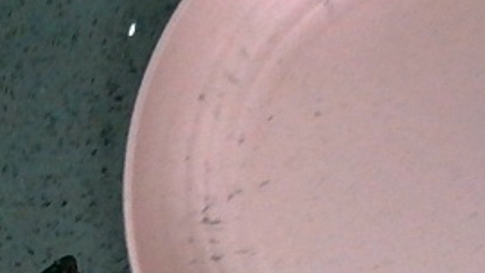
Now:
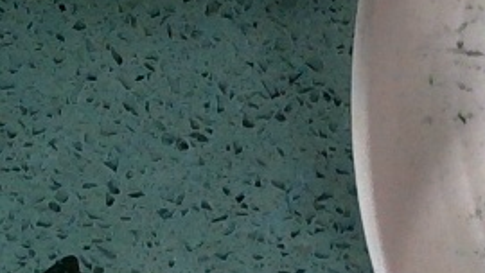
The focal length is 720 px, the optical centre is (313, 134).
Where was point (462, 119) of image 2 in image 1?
[219, 259]
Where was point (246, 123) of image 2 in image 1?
out of view
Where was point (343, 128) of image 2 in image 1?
out of view
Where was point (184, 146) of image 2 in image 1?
out of view
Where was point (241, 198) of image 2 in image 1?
out of view
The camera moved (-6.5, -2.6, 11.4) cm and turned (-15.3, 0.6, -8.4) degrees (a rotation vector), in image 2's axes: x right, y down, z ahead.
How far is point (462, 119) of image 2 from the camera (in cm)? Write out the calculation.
Match in image 1: (219, 259)
Lens distortion: small
Corrected for the turn = (219, 259) rotated by (15.3, -0.6, 8.4) degrees = (209, 50)
Disparity in x = 209 - 462 = -253 px
Pixels from centre = 209 - 313 = -104 px
Depth = (focal length × move right - pixels from centre × move ahead) / disparity = (720 × (-6.5) - (-104) × 11.4) / (-253) = (-4680 - (-1185.6)) / (-253) = -3494.4 / (-253) = 13.8 cm
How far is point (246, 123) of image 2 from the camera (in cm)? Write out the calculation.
Match in image 1: out of view, so can't triangulate
Depth ≈ 14.1 cm
